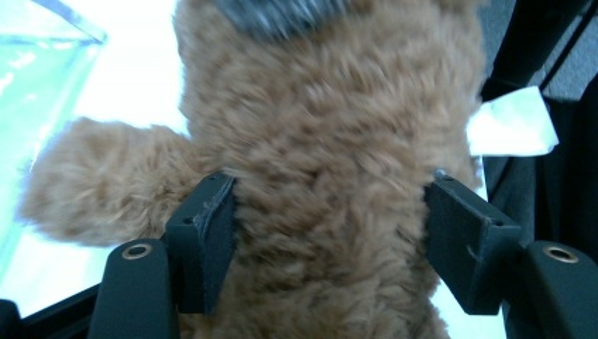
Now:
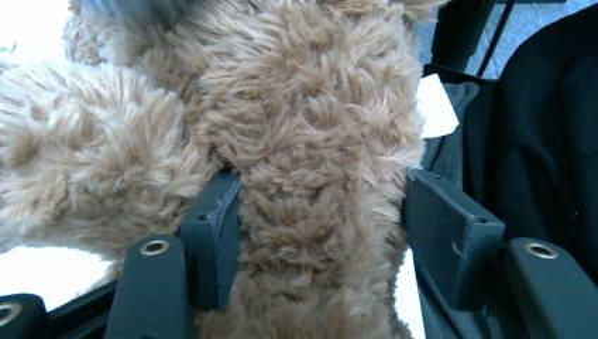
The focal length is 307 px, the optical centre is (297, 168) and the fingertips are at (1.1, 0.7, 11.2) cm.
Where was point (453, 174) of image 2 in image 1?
[523, 198]
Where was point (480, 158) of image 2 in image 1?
[557, 184]
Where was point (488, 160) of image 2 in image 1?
[567, 187]
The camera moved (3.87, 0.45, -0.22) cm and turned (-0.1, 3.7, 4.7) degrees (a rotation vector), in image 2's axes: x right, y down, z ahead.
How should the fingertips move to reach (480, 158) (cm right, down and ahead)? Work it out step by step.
Match in image 1: (557, 184)
Lens distortion: small
Corrected for the turn = (557, 184) rotated by (0.1, -3.7, -4.7) degrees = (525, 163)
Shift in x = 525 - 480 = 45 px
Pixels from centre = 525 - 297 = 228 px
Depth = (focal length * move right - pixels from centre * move ahead) / shift = (307 * 3.87 - 228 * (-0.22)) / 45 = (1188.09 - (-50.16)) / 45 = 1238.25 / 45 = 27.5 cm
Right of the camera = (x - centre x) * depth / focal length = (480 - 297) * 27.5 / 307 = 16.4 cm
Down from the camera = (y - centre y) * depth / focal length = (158 - 168) * 27.5 / 307 = -0.9 cm
From the fingertips = (right, down, depth) - fingertips = (16.4, -0.9, 27.5) - (1.1, 0.7, 11.2) = (15.3, -1.6, 16.3) cm
Would closing now pinch that exact spot? no
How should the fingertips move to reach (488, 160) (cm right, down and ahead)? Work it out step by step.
Match in image 1: (567, 187)
Lens distortion: small
Corrected for the turn = (567, 187) rotated by (0.1, -3.7, -4.7) degrees = (534, 165)
Shift in x = 534 - 488 = 46 px
Pixels from centre = 534 - 297 = 237 px
Depth = (focal length * move right - pixels from centre * move ahead) / shift = (307 * 3.87 - 237 * (-0.22)) / 46 = (1188.09 - (-52.14)) / 46 = 1240.23 / 46 = 27.0 cm
Right of the camera ≈ 17.0 cm
Down from the camera ≈ -0.8 cm
From the fingertips = (right, down, depth) - fingertips = (17.0, -0.8, 27.0) - (1.1, 0.7, 11.2) = (15.9, -1.5, 15.8) cm
Would closing now pinch that exact spot? no
